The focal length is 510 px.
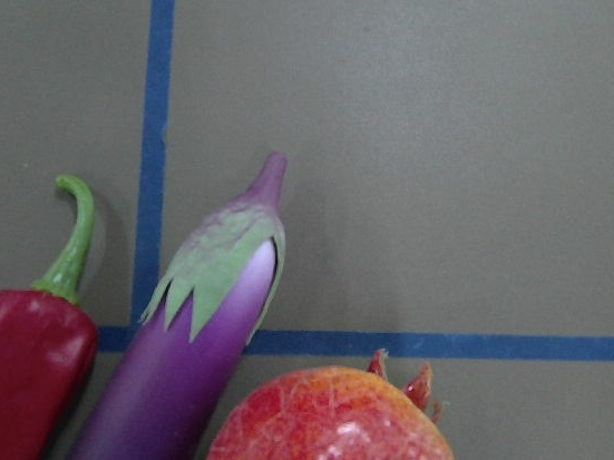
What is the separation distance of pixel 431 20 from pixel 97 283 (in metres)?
0.18

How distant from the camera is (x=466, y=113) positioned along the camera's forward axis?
0.23 m

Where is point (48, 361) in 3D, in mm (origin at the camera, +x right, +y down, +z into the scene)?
(-85, 43, 168)

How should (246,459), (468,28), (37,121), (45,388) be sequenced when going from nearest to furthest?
(246,459), (45,388), (37,121), (468,28)

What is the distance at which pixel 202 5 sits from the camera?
226 millimetres

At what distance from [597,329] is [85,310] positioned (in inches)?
8.21

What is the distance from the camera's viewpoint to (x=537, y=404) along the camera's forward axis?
20.8 centimetres

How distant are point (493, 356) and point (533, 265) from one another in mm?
42

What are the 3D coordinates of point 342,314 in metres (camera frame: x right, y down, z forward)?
(0.014, 0.034, 0.208)

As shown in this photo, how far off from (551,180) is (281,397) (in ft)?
0.52

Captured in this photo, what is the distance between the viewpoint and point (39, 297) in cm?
17.2

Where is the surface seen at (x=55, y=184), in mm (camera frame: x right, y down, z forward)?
(-102, -18, 206)

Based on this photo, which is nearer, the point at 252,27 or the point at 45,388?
the point at 45,388

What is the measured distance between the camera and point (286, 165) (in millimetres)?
203

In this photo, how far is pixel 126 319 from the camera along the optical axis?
19.9 cm

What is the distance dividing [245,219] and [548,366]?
13.8 centimetres

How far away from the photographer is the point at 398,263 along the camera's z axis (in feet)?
0.70

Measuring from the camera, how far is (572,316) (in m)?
0.22

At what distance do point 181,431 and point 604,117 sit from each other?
221 mm

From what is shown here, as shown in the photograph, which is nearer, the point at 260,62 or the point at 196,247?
the point at 196,247

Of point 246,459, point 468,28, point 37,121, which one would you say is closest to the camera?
point 246,459

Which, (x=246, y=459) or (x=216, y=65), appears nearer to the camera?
(x=246, y=459)

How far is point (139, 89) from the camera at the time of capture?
0.22 metres
